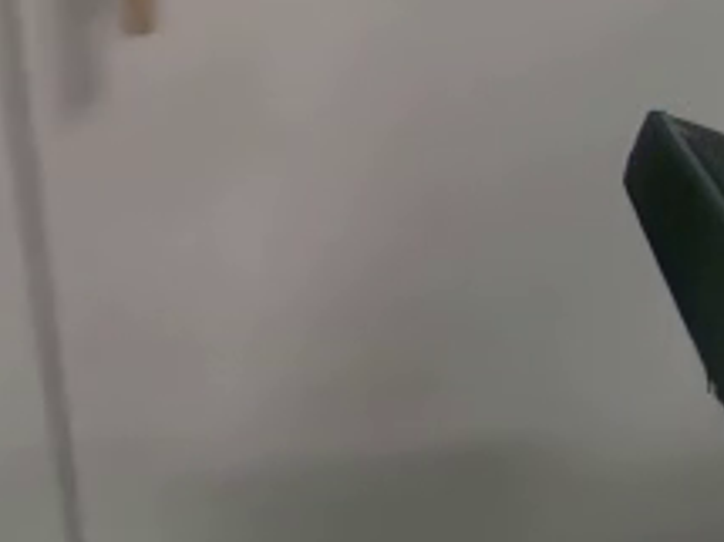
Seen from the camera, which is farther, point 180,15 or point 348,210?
point 348,210

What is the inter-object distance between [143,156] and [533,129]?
0.136 metres

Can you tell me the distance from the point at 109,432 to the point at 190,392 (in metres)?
0.042

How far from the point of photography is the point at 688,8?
1.227ft

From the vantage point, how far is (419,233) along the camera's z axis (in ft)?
1.377

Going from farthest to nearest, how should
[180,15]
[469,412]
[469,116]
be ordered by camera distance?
[469,412] → [469,116] → [180,15]

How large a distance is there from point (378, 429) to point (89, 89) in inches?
9.05

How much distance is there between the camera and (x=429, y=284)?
0.441m

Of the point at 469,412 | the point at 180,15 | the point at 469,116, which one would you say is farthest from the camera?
the point at 469,412

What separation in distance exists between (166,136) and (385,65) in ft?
0.246

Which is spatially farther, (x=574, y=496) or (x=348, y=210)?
(x=574, y=496)

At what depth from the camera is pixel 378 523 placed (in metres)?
0.561

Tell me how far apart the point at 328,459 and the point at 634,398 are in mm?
140

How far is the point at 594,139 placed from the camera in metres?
0.407

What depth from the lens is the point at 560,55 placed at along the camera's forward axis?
37.5 centimetres

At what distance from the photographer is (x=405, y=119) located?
1.243ft

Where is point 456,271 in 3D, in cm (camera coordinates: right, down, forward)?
(3.4, 0.0, 44.0)

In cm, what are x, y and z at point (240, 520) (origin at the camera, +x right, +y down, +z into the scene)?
(-6.0, 12.0, 53.4)

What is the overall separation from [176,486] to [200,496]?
0.014 meters

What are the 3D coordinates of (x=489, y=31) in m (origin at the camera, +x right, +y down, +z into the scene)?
(0.039, -0.077, 0.361)

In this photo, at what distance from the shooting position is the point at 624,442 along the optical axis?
0.554 metres

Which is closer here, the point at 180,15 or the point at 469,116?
the point at 180,15

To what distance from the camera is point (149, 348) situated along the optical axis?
1.417ft
